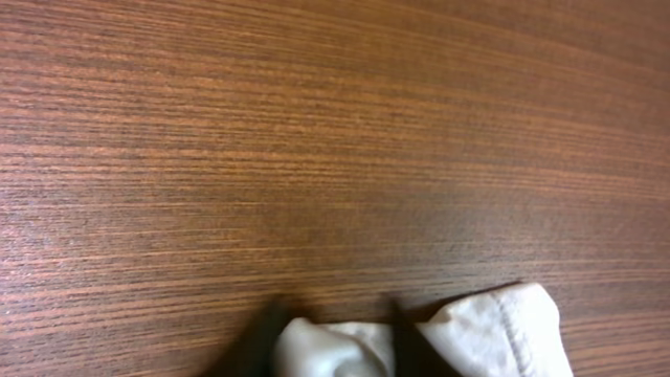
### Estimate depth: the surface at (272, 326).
7.3 centimeters

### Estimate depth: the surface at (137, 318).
9.9 centimeters

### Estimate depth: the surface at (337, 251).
12.1 centimeters

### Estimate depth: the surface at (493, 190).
14.8 centimeters

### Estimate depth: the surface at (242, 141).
11.9 centimeters

